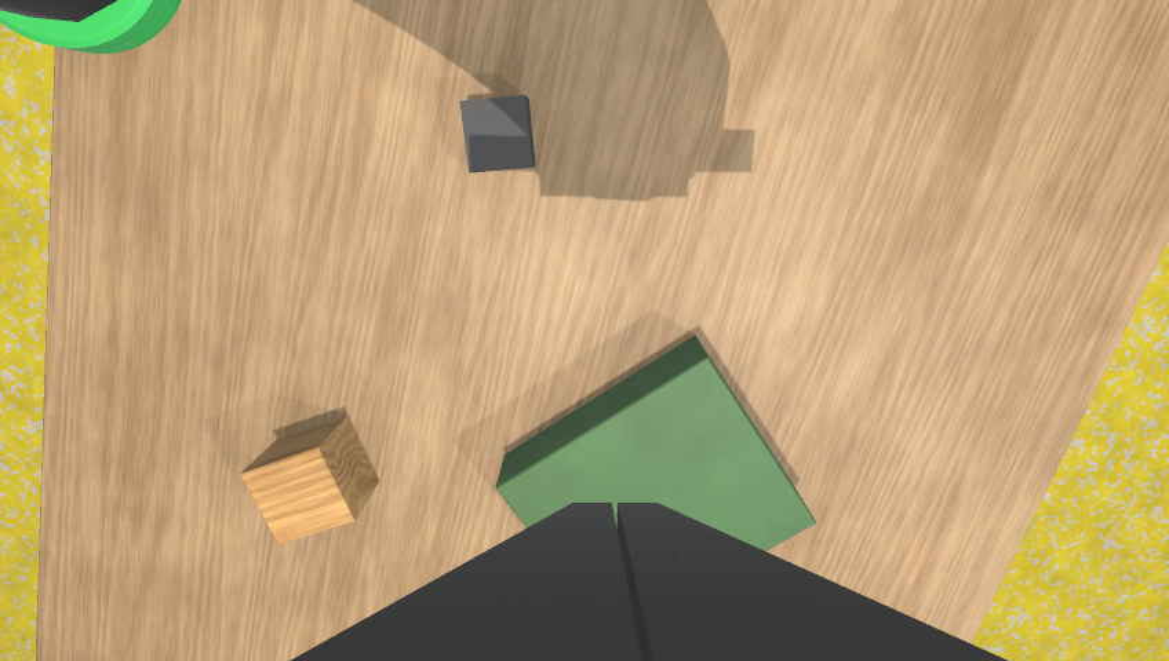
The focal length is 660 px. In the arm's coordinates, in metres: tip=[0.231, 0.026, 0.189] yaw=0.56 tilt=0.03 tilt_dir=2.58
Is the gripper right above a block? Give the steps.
Block: at (498, 134)
Spot straight below the gripper: (595, 256)
Gap right in the image ≈ -0.042 m
Gap up in the image ≈ 0.055 m
Image right, in the arm's axes = (cos(yaw), sin(yaw)) = (cos(0.56), sin(0.56)) = (0.847, 0.531)
Image up, in the arm's axes = (-sin(yaw), cos(yaw)) = (-0.531, 0.847)
Move = gap right * image right + gap up * image up = -0.042 * (0.847, 0.531) + 0.055 * (-0.531, 0.847) = (-0.065, 0.024) m
Goal = tip + move = (0.231, 0.026) + (-0.065, 0.024) = (0.166, 0.050) m
Length of the move = sqrt((-0.065)^2 + 0.024^2) = 0.069 m
Lined up (within 0.02 m)? 0.069 >= 0.02, so no
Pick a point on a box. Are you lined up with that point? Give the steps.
Box: at (661, 455)
Spot straight below the gripper: (595, 256)
Gap right in the image ≈ 0.030 m
Gap up in the image ≈ -0.085 m
Image right, in the arm's axes = (cos(yaw), sin(yaw)) = (cos(0.56), sin(0.56)) = (0.847, 0.531)
Image up, in the arm's axes = (-sin(yaw), cos(yaw)) = (-0.531, 0.847)
Move = gap right * image right + gap up * image up = 0.030 * (0.847, 0.531) + (-0.085) * (-0.531, 0.847) = (0.071, -0.056) m
Goal = tip + move = (0.231, 0.026) + (0.071, -0.056) = (0.302, -0.030) m
Length of the move = sqrt(0.071^2 + (-0.056)^2) = 0.090 m
Lined up (within 0.02 m)? 0.090 >= 0.02, so no
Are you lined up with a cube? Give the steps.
Cube: at (312, 481)
Spot straight below the gripper: (595, 256)
Gap right in the image ≈ -0.129 m
Gap up in the image ≈ -0.096 m
Image right, in the arm's axes = (cos(yaw), sin(yaw)) = (cos(0.56), sin(0.56)) = (0.847, 0.531)
Image up, in the arm's axes = (-sin(yaw), cos(yaw)) = (-0.531, 0.847)
Move = gap right * image right + gap up * image up = -0.129 * (0.847, 0.531) + (-0.096) * (-0.531, 0.847) = (-0.058, -0.150) m
Goal = tip + move = (0.231, 0.026) + (-0.058, -0.150) = (0.173, -0.124) m
Length of the move = sqrt((-0.058)^2 + (-0.150)^2) = 0.161 m
Lined up (within 0.02 m)? 0.161 >= 0.02, so no
